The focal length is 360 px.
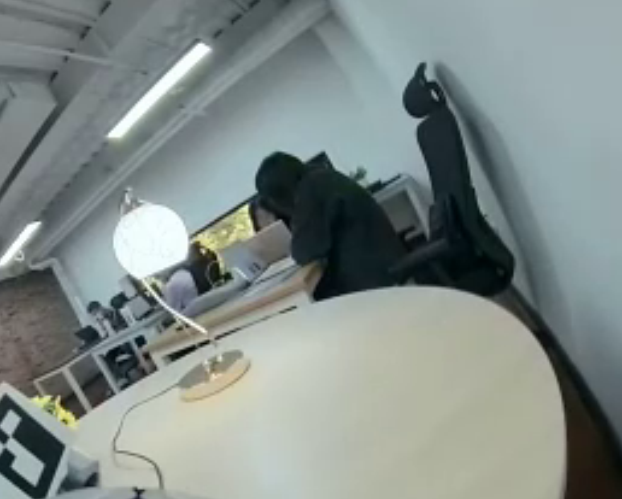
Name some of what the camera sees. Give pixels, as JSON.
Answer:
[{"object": "globe", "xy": [150, 235]}]

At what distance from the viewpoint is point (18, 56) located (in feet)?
8.633

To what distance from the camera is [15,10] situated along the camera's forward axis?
2.237 m

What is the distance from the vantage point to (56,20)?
2.761 m

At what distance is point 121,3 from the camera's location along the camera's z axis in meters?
3.062
